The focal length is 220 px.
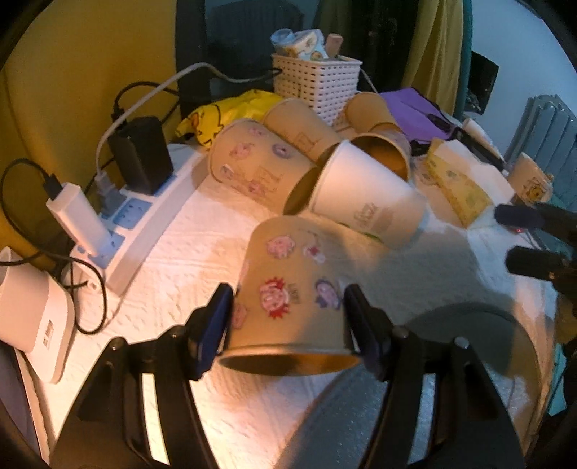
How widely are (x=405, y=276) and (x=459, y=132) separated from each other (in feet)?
1.177

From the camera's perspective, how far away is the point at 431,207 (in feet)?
0.706

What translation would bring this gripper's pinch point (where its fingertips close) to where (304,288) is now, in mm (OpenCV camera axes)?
(8, -12, -38)

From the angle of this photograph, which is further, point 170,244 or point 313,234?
point 170,244

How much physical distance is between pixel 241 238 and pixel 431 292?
0.171 meters

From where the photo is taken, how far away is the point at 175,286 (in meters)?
0.154

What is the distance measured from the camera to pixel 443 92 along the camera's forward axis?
2.041ft

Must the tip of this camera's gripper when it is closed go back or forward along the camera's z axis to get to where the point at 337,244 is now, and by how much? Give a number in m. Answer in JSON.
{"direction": "forward", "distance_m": 0.052}

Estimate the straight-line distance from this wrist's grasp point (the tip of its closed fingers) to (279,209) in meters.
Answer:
0.069

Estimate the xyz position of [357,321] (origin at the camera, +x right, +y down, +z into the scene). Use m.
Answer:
(0.032, 0.038, 0.089)

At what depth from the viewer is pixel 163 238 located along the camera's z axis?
180 millimetres

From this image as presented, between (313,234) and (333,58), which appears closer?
(313,234)

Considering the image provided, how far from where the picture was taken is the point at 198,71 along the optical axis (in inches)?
7.96

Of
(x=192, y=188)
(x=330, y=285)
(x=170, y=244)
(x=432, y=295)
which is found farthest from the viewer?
(x=192, y=188)

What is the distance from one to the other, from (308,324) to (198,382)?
95 mm

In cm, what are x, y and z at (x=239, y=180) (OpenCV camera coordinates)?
(-3.9, -4.4, 17.6)

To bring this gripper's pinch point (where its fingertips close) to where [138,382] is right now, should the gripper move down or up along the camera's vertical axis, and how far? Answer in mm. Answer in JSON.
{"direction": "down", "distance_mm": 22}

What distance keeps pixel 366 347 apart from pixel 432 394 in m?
0.105

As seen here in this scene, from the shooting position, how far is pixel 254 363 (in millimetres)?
113

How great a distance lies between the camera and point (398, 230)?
149 mm

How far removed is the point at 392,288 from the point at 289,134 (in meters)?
0.170

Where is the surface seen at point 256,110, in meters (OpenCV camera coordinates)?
(-0.032, -0.135, 0.212)

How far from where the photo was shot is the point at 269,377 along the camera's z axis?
0.391ft

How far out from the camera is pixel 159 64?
14.4cm

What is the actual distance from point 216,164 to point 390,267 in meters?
0.172

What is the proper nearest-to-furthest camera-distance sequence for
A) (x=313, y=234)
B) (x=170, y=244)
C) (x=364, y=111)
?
(x=313, y=234), (x=170, y=244), (x=364, y=111)
